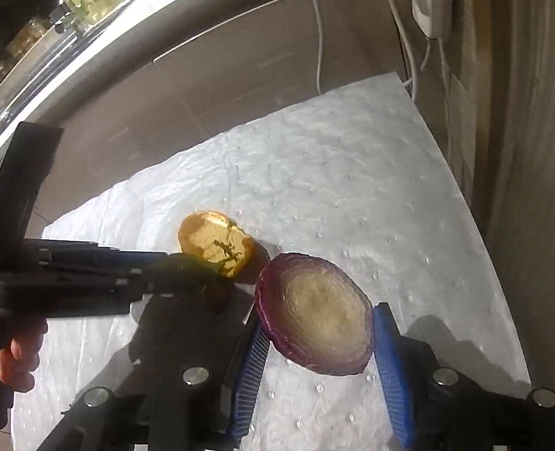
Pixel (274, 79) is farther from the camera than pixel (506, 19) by 29.5 centimeters.
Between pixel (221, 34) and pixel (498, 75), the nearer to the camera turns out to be pixel (498, 75).
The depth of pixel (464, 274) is 19.1 centimeters.
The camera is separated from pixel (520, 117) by 15.7 centimeters.
